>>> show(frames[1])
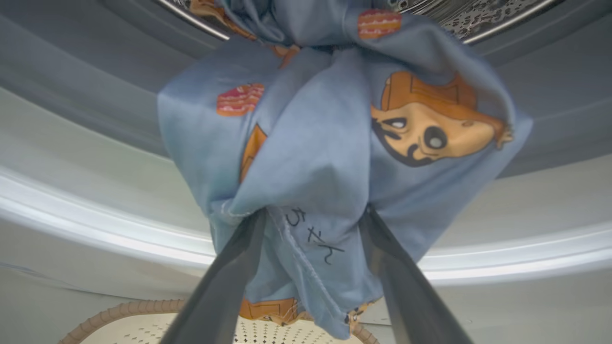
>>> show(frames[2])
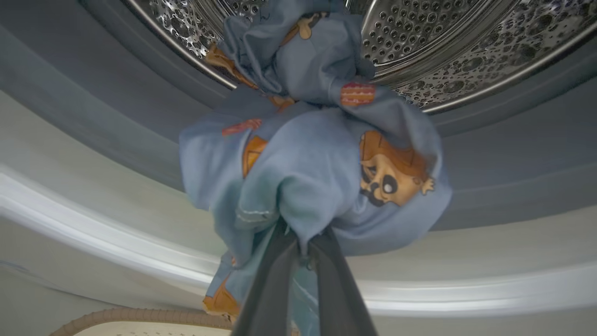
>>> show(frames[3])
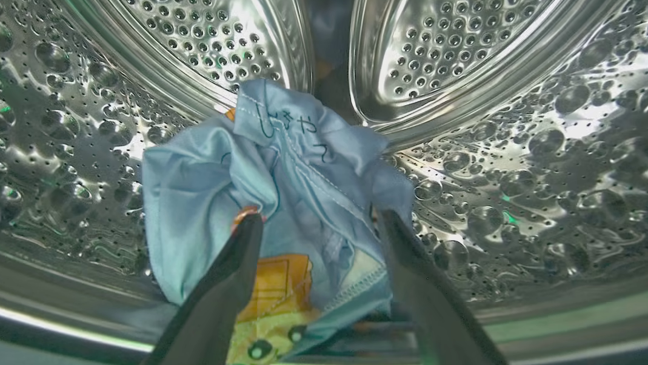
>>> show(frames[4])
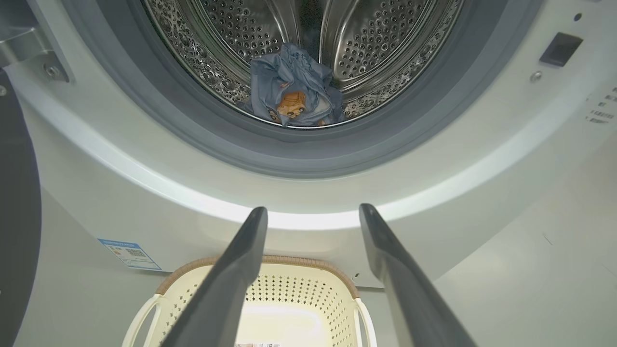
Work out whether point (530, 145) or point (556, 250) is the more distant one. Point (556, 250)
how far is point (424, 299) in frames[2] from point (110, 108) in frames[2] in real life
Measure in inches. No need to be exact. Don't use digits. Eight inches
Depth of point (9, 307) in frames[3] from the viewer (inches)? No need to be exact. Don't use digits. Four inches
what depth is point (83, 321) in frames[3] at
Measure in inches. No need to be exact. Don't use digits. Four inches
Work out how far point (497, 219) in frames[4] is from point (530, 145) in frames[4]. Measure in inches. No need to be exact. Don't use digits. Four inches
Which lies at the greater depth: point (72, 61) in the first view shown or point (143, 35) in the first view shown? Point (143, 35) in the first view shown
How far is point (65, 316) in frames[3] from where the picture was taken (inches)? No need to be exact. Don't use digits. Four inches
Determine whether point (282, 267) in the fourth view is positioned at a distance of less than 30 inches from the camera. Yep
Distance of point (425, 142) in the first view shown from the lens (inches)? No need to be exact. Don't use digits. Three inches
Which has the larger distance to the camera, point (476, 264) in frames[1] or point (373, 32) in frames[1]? Point (476, 264) in frames[1]
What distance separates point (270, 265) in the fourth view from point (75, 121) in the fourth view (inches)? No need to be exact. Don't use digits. Eleven inches
